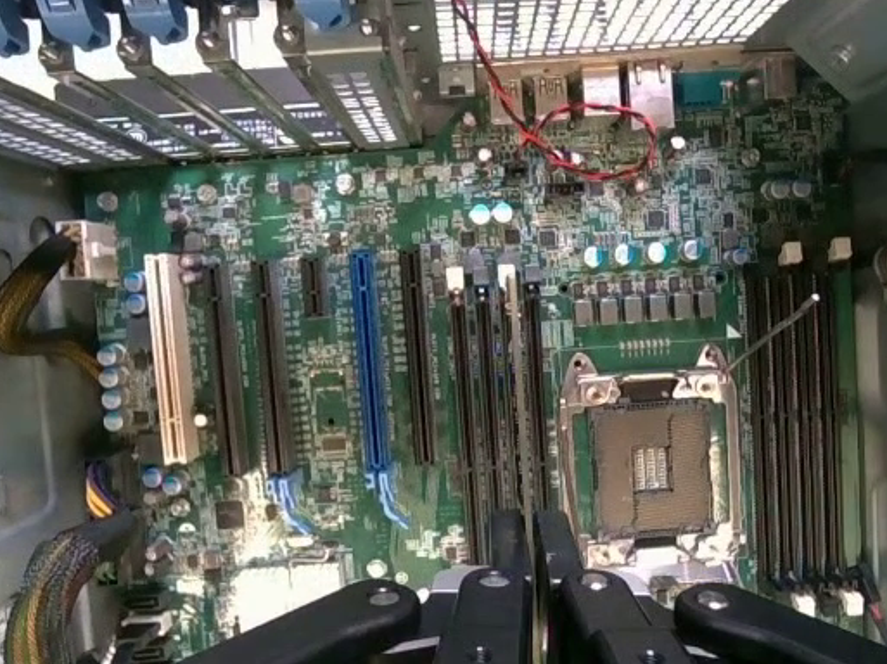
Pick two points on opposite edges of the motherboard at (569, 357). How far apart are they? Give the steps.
Real size ~ 31.8 cm
Edges: (102, 386), (851, 340)
Apparent size = sqrt((851 - 102)**2 + (386 - 340)**2) = 750 px
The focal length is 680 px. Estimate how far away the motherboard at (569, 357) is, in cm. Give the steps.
Distance = focal length * real size / apparent size = 680 * 31.8 / 750 = 28.8 cm
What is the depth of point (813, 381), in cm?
29.2
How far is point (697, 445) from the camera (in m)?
0.292
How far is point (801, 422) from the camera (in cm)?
29.0
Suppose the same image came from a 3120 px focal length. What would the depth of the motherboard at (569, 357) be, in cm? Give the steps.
Distance = focal length * real size / apparent size = 3120 * 31.8 / 750 = 132.3 cm
